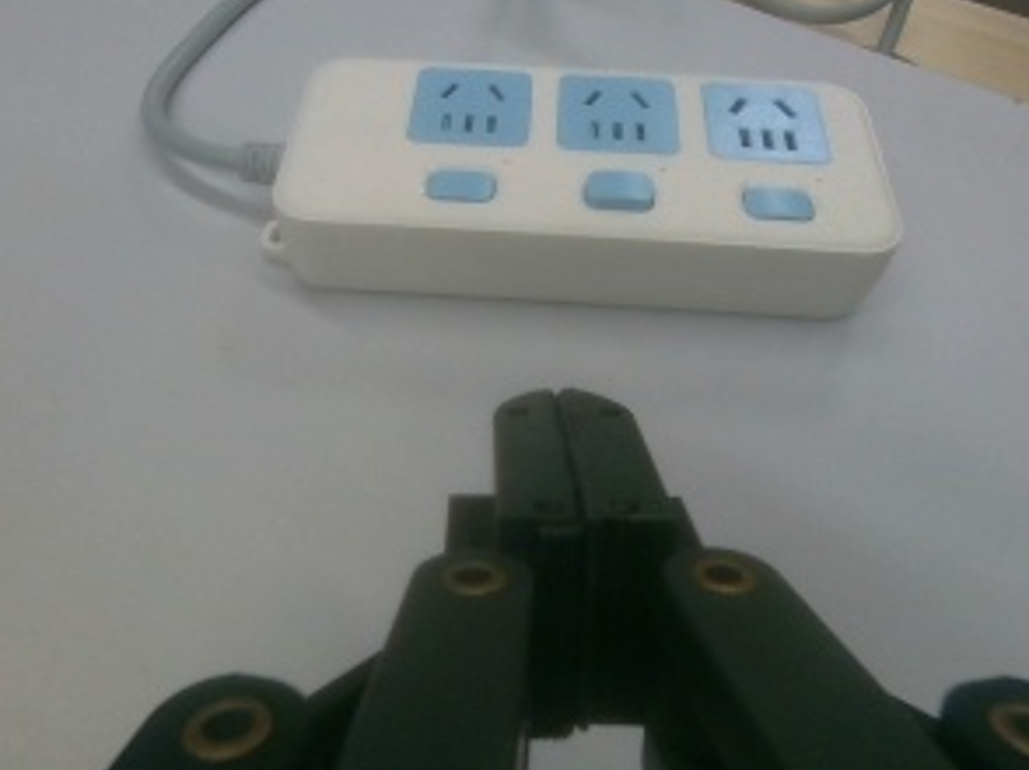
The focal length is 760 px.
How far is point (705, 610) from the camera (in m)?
0.067
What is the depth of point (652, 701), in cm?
7.8
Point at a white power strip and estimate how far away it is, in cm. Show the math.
Location: (491, 183)
Endpoints: (282, 167), (893, 205)
Apparent size = sqrt((893 - 282)**2 + (205 - 167)**2) = 612 px
Physical size ~ 16.3 cm
Distance from the camera = focal length * physical size / apparent size = 760 * 16.3 / 612 = 20.2 cm
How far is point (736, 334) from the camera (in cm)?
21.3
